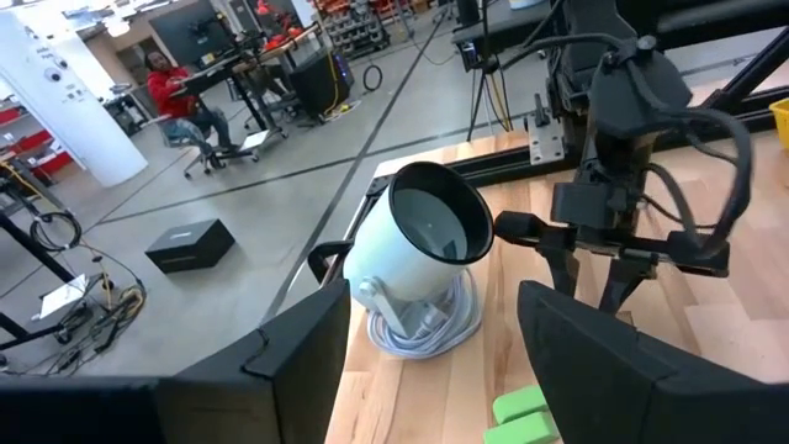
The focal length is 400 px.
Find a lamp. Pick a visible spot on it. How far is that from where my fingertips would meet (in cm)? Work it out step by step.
Where the fingertips would meet: pixel (435, 295), depth ≈ 11.0 cm
Lamp: pixel (425, 230), depth ≈ 45.6 cm
Ahead = object depth - fingertip depth = 45.6 - 11.0 = 34.6 cm
Right of the fingertips ≈ 2.2 cm
Down from the fingertips ≈ -1.4 cm
Straight-line distance = √(ahead² + right² + down²) = √(34.6² + 2.2² + (-1.4)²) = 34.7 cm
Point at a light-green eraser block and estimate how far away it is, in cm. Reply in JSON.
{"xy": [538, 426], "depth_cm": 32.8}
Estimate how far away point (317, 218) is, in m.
2.75
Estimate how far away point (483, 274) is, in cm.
50.4
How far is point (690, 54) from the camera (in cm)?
255.6
